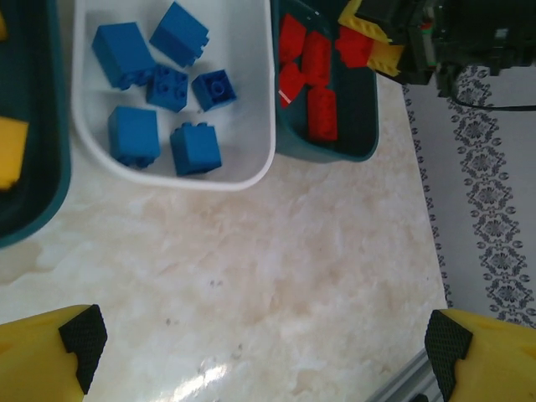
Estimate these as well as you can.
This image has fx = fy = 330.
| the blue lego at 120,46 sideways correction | 115mm left |
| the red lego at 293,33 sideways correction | 33mm right |
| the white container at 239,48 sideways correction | 28mm left |
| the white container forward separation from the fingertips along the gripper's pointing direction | 309mm |
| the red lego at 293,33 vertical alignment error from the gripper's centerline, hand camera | 82mm up |
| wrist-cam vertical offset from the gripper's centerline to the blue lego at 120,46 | 70mm up |
